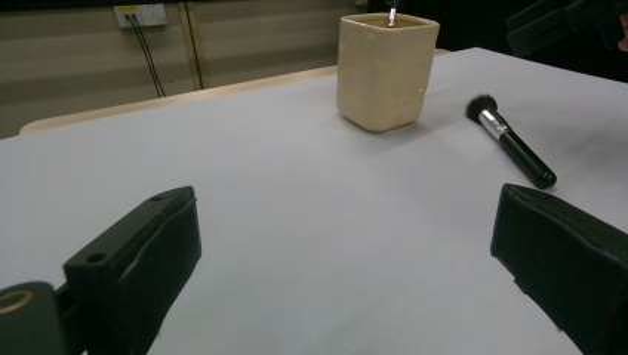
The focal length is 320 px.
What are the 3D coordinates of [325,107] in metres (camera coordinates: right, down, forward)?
(0.014, -0.091, 0.411)

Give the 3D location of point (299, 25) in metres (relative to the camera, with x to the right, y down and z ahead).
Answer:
(-0.074, -0.775, 1.630)

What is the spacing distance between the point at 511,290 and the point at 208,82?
1.545m

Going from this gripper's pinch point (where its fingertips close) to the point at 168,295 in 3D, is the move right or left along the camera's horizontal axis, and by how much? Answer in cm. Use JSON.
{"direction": "left", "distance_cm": 4.4}

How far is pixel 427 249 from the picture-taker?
22.2 cm

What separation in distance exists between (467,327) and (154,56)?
4.875ft

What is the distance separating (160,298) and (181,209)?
21 mm

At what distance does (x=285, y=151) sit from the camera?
0.324 meters

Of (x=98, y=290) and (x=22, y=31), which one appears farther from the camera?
(x=22, y=31)

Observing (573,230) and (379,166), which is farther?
(379,166)

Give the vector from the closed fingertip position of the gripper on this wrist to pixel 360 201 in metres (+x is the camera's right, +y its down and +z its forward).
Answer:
(0.028, 0.012, 0.148)

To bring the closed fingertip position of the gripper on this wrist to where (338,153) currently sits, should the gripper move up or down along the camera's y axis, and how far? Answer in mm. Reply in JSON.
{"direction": "up", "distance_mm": 33}

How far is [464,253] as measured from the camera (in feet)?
0.720

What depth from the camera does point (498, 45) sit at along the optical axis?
1.009m

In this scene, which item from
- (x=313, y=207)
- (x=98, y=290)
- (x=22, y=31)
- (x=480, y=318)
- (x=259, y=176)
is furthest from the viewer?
(x=22, y=31)

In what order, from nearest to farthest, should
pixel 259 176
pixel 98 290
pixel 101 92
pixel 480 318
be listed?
pixel 98 290, pixel 480 318, pixel 259 176, pixel 101 92

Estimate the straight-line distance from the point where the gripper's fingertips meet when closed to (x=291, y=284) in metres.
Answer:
0.105

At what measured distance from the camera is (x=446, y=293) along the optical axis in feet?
0.635

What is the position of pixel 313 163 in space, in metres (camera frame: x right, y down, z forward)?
(-0.001, -0.014, 0.306)

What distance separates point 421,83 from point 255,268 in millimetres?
256

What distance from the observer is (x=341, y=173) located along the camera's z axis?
293mm

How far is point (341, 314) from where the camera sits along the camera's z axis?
0.182m

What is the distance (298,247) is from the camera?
0.222 metres

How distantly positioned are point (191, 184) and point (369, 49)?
0.206 m

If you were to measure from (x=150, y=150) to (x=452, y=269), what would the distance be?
0.292 metres

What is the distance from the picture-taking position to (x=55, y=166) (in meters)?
0.297

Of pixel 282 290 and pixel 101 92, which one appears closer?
pixel 282 290
